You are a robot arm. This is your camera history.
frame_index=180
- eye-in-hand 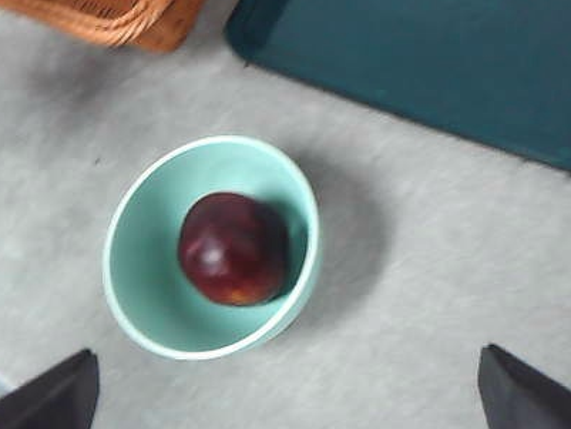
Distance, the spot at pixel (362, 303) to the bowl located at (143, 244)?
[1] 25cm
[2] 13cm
2
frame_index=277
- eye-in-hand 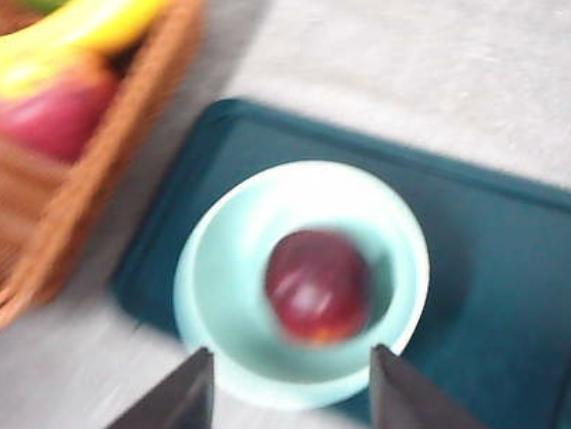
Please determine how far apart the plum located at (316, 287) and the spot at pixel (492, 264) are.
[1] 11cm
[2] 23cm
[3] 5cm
1
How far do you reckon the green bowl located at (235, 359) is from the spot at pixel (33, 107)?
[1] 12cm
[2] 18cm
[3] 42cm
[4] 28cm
2
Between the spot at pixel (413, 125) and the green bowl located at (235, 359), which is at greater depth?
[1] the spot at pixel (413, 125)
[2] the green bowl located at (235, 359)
1
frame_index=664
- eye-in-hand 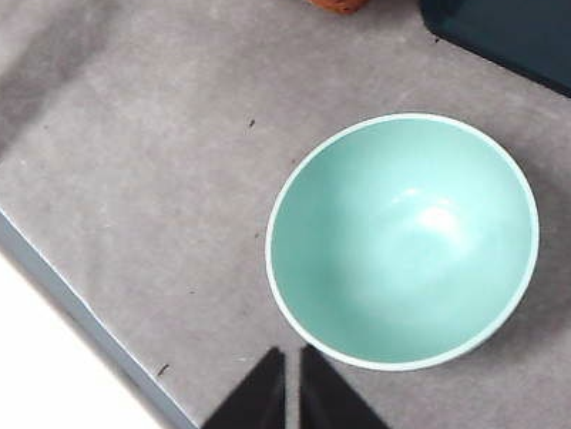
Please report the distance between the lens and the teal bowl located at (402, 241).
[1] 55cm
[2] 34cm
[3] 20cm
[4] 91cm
2
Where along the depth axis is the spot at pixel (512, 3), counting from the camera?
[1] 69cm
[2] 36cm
2
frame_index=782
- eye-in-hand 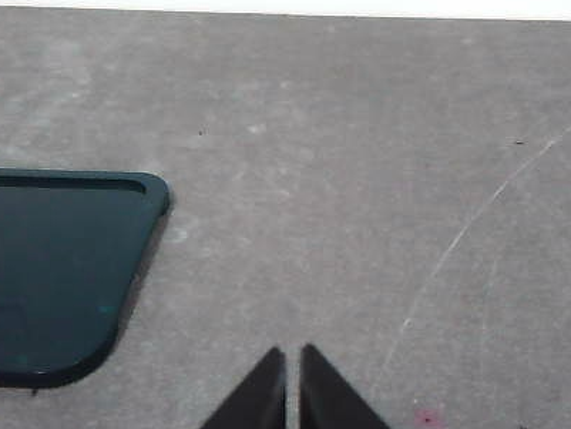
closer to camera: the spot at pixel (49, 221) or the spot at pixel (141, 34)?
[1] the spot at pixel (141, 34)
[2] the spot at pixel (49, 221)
2
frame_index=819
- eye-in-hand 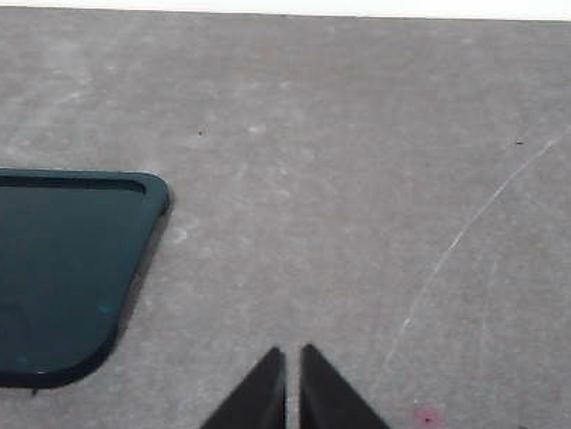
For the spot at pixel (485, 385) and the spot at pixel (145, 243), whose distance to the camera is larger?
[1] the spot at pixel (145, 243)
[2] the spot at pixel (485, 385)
1
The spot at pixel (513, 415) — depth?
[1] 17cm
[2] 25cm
2
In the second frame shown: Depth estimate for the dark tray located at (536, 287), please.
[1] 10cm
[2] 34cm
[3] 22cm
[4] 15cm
2
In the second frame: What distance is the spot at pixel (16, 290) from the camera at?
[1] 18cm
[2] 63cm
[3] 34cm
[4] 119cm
3
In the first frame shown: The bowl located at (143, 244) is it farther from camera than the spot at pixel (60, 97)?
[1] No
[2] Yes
1
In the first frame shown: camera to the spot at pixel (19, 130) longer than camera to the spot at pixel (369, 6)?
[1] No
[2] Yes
2
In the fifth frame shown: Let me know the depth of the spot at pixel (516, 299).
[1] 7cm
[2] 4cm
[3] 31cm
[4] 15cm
3
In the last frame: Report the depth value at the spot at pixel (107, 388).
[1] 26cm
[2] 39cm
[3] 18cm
1
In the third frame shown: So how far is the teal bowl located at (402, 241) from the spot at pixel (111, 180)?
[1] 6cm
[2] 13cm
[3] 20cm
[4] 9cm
3
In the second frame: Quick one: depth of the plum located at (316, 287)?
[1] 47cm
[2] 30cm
2
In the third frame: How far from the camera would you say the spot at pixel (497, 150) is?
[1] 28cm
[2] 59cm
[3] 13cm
1
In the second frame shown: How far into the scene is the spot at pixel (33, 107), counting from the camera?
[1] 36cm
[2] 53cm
1
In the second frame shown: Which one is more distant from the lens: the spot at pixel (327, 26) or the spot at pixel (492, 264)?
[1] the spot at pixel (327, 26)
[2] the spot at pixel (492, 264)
1
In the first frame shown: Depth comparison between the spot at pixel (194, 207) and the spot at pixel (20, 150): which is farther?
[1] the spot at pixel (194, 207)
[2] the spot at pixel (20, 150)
2
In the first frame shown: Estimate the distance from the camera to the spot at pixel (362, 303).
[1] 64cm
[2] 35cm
2
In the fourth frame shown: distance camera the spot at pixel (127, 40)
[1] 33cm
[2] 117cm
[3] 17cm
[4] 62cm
4
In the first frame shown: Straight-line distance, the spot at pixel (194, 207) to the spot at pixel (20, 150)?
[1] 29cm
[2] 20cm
2
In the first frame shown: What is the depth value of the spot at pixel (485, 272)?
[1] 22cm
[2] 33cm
2
